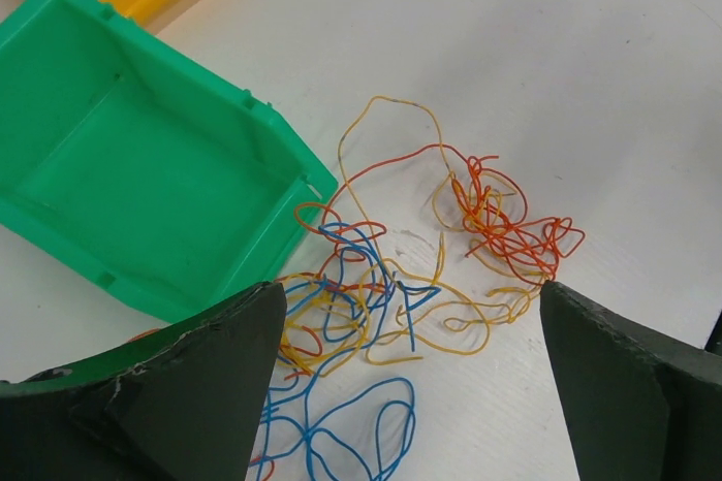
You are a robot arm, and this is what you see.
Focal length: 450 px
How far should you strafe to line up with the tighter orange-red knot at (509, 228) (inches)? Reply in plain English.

Probably 2.9 inches to the right.

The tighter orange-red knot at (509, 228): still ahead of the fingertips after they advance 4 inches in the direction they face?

yes

